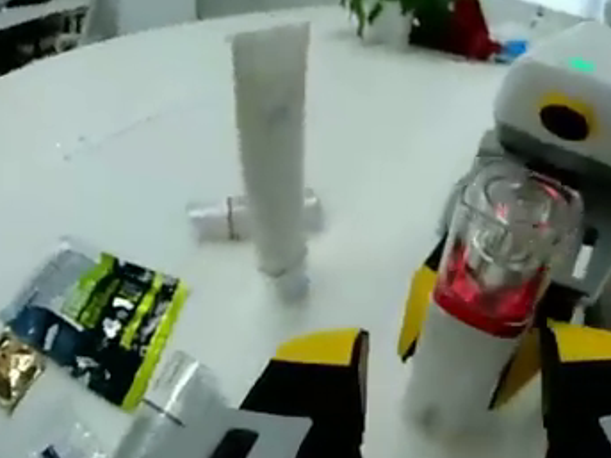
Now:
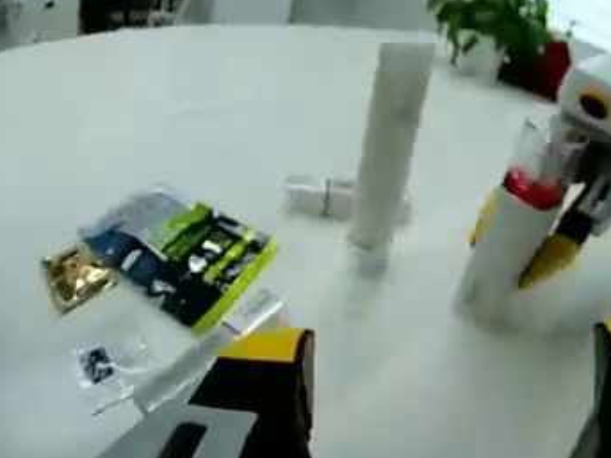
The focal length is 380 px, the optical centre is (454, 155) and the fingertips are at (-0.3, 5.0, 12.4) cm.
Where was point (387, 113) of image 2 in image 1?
[259, 118]
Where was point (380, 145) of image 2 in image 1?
[259, 155]
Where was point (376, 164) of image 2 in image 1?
[261, 177]
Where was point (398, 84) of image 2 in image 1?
[267, 82]
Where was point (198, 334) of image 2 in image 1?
[129, 411]
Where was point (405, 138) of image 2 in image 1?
[291, 138]
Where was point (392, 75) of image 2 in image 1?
[258, 74]
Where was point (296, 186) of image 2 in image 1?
[197, 212]
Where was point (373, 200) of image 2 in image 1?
[268, 222]
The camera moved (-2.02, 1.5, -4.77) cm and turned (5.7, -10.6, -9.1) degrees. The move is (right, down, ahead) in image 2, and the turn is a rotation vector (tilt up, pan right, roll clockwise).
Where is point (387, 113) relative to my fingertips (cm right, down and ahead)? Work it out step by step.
Match in image 1: (259, 118)
Lens distortion: too large to triangulate
Estimated depth ≈ 23.8 cm
Right of the camera = (x - centre x) · depth / focal length = (387 - 454) · 23.8 / 380 = -4.2 cm
Down from the camera = (y - centre y) · depth / focal length = (113 - 155) · 23.8 / 380 = -2.6 cm
Offset = (right, down, depth) - fingertips = (-4.2, -2.6, 23.8) - (-0.3, 5.0, 12.4) = (-3.9, -7.6, 11.4) cm
Between the fingers? no
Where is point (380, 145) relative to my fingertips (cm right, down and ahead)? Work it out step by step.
Match in image 1: (259, 155)
Lens distortion: too large to triangulate
Estimated depth ≈ 24.8 cm
Right of the camera = (x - centre x) · depth / focal length = (380 - 454) · 24.8 / 380 = -4.8 cm
Down from the camera = (y - centre y) · depth / focal length = (145 - 155) · 24.8 / 380 = -0.7 cm
Offset = (right, down, depth) - fingertips = (-4.8, -0.7, 24.8) - (-0.3, 5.0, 12.4) = (-4.5, -5.7, 12.4) cm
Between the fingers? no
